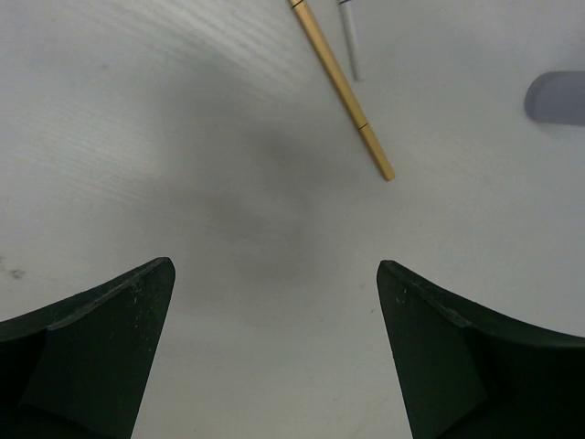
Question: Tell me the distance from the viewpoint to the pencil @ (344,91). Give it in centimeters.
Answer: 20.2 centimeters.

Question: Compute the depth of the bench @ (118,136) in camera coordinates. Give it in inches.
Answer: 7.4 inches.

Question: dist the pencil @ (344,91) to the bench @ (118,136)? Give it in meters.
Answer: 0.126 meters.

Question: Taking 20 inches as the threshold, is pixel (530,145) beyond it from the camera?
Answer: No.

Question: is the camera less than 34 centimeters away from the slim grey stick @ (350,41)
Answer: Yes.

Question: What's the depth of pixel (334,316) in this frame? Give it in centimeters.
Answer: 26.4 centimeters.

